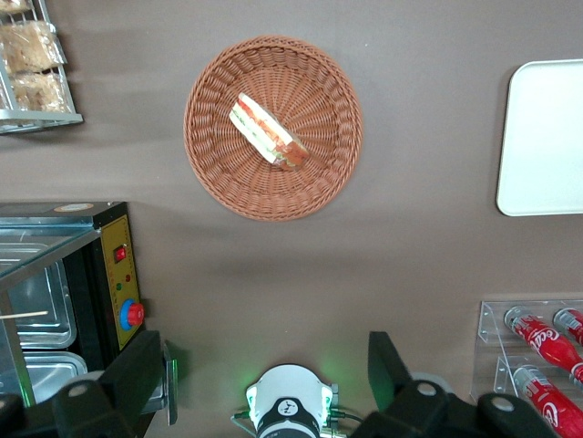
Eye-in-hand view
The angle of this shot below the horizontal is 75 degrees.
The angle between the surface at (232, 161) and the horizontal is 1 degree.
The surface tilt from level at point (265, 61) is 54 degrees.
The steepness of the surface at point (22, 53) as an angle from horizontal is 5 degrees.
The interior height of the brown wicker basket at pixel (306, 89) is 4.2 cm.
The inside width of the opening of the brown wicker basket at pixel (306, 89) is 27.5 cm.
